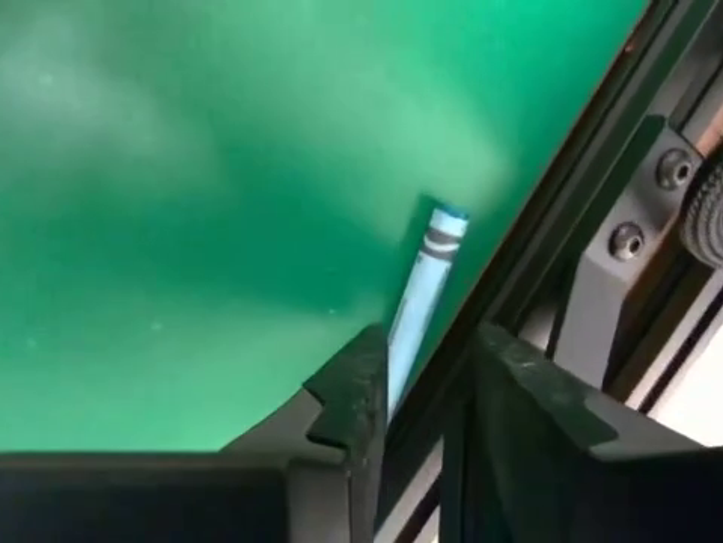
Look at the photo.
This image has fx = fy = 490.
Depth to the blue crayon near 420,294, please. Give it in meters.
0.121 m.

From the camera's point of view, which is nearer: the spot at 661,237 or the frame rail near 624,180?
The frame rail near 624,180.

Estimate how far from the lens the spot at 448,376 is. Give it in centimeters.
12.9 cm.

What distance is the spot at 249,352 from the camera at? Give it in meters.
0.117 m.

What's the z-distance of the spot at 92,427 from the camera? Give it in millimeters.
112 mm.

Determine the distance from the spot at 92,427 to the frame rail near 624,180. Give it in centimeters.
13.1 cm.

